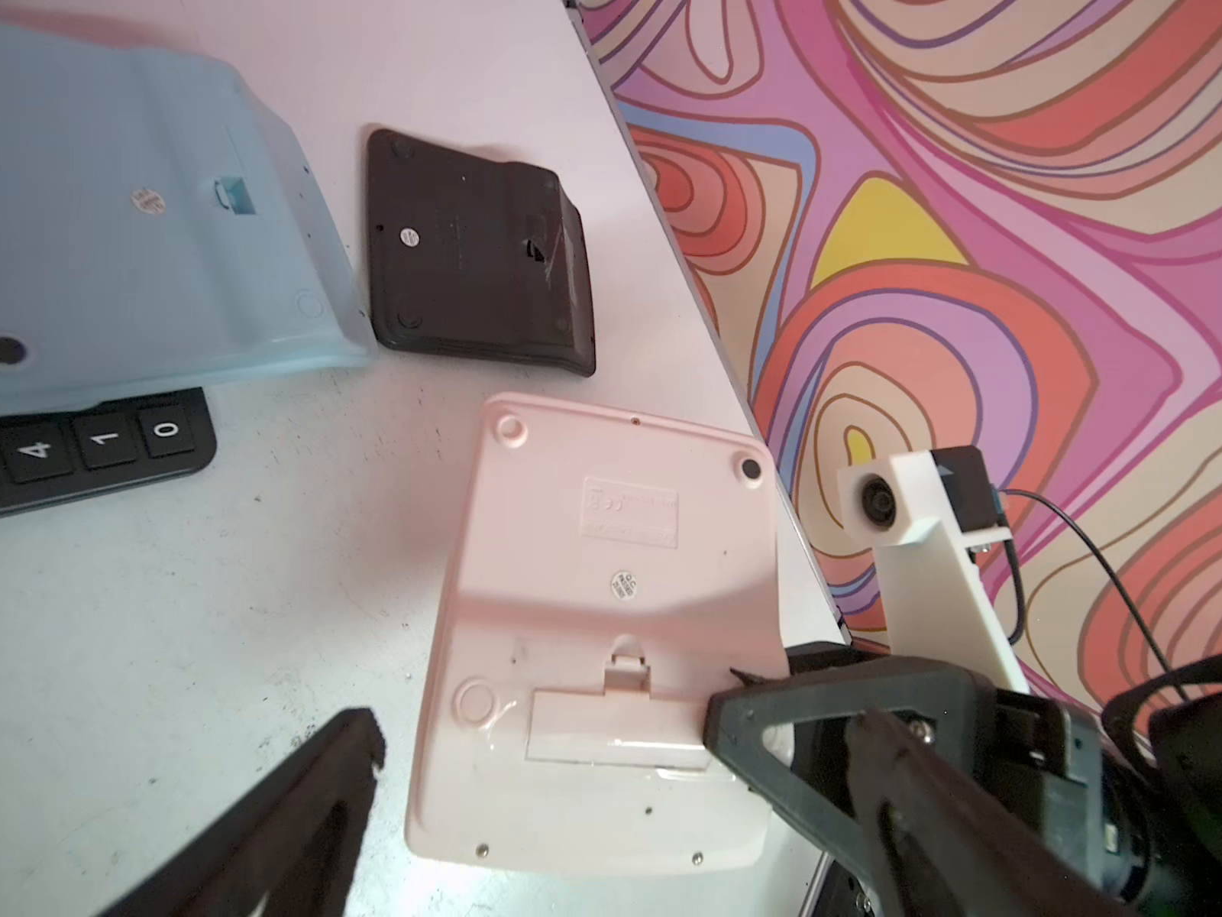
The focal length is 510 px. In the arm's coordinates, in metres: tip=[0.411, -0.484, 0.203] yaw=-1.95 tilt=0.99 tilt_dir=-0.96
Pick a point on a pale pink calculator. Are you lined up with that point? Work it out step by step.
Pale pink calculator: pixel (604, 602)
Going straight down, the gripper lands at: (469, 704)
Error right in the picture ≈ 0.035 m
Error up in the picture ≈ 0.025 m
Picture right, in the arm's axes = (cos(yaw), sin(yaw)) = (cos(-1.95), sin(-1.95)) = (-0.370, -0.929)
Picture up, in the arm's axes = (-sin(yaw), cos(yaw)) = (0.929, -0.370)
Move = error right · picture right + error up · picture up = 0.035 · (-0.370, -0.929) + 0.025 · (0.929, -0.370) = (0.010, -0.042) m
New position = tip + move = (0.411, -0.484) + (0.010, -0.042) = (0.421, -0.526) m
Length of the move = √(0.010² + (-0.042)²) = 0.043 m
Lined up (within 0.02 m)? 0.043 ≥ 0.02, so no
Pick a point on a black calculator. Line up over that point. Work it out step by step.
Black calculator: pixel (477, 253)
Going straight down, the gripper lands at: (469, 704)
Error right in the picture ≈ 0.034 m
Error up in the picture ≈ 0.207 m
Picture right, in the arm's axes = (cos(yaw), sin(yaw)) = (cos(-1.95), sin(-1.95)) = (-0.370, -0.929)
Picture up, in the arm's axes = (-sin(yaw), cos(yaw)) = (0.929, -0.370)
Move = error right · picture right + error up · picture up = 0.034 · (-0.370, -0.929) + 0.207 · (0.929, -0.370) = (0.180, -0.108) m
New position = tip + move = (0.411, -0.484) + (0.180, -0.108) = (0.591, -0.592) m
Length of the move = √(0.180² + (-0.108)²) = 0.210 m
Lined up to begin with (within 0.02 m)? 0.210 ≥ 0.02, so no
